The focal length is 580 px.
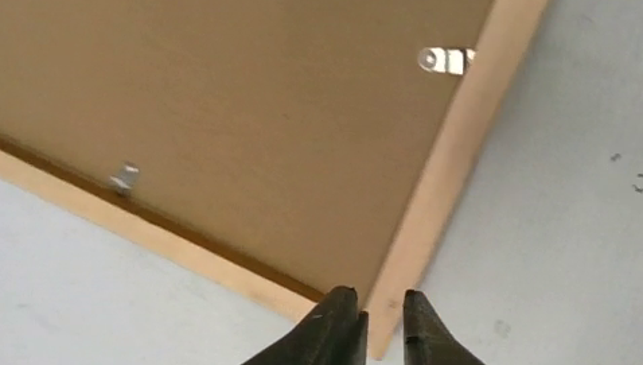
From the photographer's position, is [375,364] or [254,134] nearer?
[254,134]

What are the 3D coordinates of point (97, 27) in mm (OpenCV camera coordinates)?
(-90, -62, 257)

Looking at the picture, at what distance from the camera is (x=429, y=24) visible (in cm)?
20.2

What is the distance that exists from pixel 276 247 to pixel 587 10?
0.521ft

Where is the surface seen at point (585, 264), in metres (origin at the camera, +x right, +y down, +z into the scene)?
(0.102, 0.031, 0.212)

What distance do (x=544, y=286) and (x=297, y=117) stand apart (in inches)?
4.68

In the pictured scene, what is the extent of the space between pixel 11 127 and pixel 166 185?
0.08 meters

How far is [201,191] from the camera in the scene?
0.27 meters

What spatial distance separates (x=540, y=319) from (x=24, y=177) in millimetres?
252

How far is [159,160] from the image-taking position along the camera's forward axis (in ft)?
0.89

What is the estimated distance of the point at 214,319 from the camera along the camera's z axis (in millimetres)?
298

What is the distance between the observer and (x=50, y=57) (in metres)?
0.27

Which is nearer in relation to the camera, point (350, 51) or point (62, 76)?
point (350, 51)

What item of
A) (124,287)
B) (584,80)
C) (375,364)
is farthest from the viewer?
(124,287)

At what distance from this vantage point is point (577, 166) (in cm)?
20.0

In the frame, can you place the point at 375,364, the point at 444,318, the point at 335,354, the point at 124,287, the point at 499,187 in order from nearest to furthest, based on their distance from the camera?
the point at 335,354, the point at 499,187, the point at 444,318, the point at 375,364, the point at 124,287

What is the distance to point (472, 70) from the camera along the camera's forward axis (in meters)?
0.20

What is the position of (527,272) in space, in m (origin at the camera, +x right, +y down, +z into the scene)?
(0.083, 0.036, 0.223)

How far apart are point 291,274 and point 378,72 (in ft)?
0.34

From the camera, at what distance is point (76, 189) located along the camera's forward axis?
0.961 ft

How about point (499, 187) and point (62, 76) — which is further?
point (62, 76)

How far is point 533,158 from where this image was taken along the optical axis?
0.672 ft

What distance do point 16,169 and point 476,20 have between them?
0.760 feet
